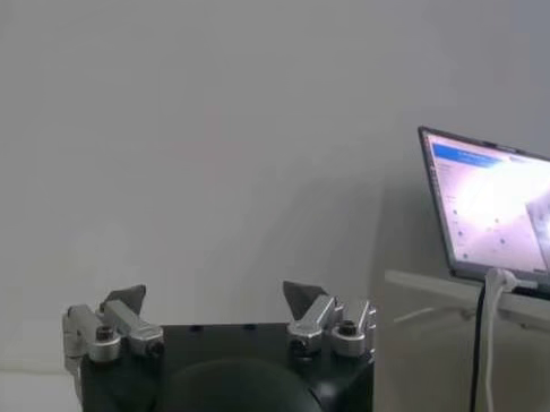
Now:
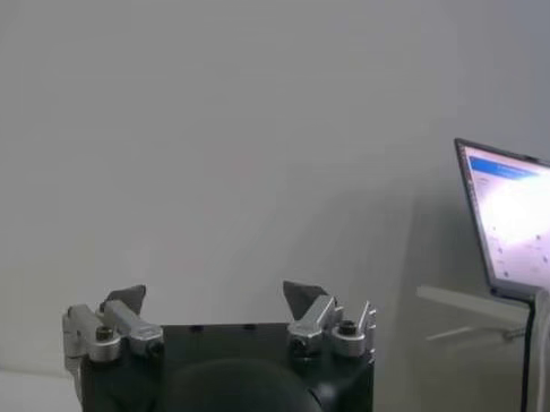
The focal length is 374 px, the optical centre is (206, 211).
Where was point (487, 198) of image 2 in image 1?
[448, 184]
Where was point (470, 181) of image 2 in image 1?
[432, 167]
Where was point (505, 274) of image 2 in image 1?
[464, 256]
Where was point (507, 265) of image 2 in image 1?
[467, 247]
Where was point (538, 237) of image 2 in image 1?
[496, 220]
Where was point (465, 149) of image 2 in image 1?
[428, 137]
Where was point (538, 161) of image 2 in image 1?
[496, 146]
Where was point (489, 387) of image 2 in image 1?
[455, 364]
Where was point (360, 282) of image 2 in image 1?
[331, 269]
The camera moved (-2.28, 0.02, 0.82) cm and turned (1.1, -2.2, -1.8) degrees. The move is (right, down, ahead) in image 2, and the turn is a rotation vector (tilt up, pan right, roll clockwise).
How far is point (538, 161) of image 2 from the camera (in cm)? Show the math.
Match in image 1: (496, 146)
Lens distortion: small
Without the rotation = (496, 146) rotated by (-1.1, 2.2, 1.8) degrees = (521, 161)
Disparity in x = 521 − 538 = -17 px
Pixels from centre = 521 − 206 = 315 px
Depth = (focal length × move right − pixels from centre × move ahead) / disparity = (374 × (-2.28) − 315 × 0.82) / (-17) = (-852.72 − 258.3) / (-17) = -1111.02 / (-17) = 65.4 cm
